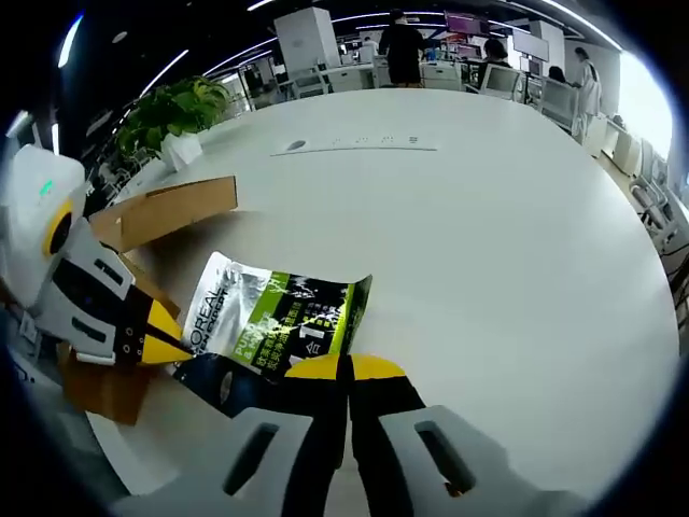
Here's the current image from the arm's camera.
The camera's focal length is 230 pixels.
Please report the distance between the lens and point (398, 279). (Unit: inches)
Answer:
Roughly 6.5 in from the viewpoint.
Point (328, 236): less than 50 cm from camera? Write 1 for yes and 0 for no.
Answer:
1
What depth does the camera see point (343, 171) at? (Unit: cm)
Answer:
Roughly 28.3 cm.
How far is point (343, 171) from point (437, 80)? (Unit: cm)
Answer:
It's about 276.0 cm.
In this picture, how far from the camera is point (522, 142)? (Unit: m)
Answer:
Close to 0.289 m.
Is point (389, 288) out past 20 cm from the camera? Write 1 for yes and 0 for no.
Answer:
0
